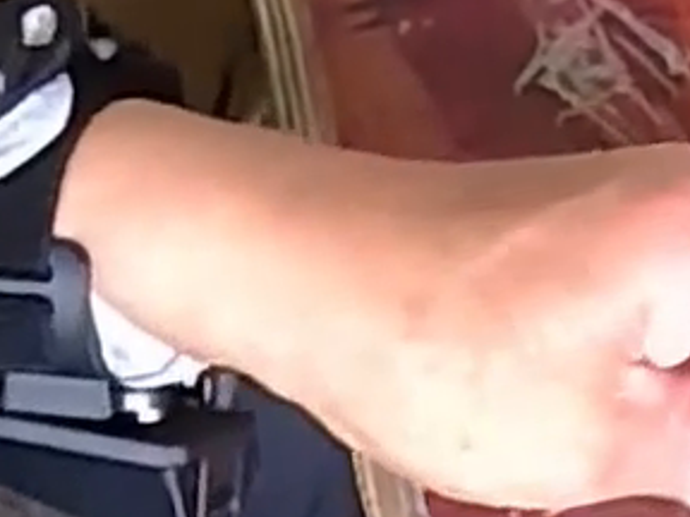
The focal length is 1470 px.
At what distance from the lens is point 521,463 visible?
0.268 metres

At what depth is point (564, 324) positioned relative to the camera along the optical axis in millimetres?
259

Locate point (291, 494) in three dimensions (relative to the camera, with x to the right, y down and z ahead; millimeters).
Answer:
(-16, 73, 467)

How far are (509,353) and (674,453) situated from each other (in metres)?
0.041

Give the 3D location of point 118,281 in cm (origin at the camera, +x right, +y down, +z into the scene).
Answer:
(-4.3, 0.4, 29.0)

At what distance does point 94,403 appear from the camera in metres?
0.323

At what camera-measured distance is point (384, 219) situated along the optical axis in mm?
278

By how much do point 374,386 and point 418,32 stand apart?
16.3 centimetres

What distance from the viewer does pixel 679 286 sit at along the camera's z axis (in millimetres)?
257

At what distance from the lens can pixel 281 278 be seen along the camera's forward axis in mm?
279

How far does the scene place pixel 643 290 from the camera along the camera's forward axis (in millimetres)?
257

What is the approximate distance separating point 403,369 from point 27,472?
0.106 m

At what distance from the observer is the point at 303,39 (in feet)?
1.356

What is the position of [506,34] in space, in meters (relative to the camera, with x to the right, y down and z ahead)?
(0.045, -0.063, 0.409)

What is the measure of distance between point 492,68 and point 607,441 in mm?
167

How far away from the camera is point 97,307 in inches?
11.59
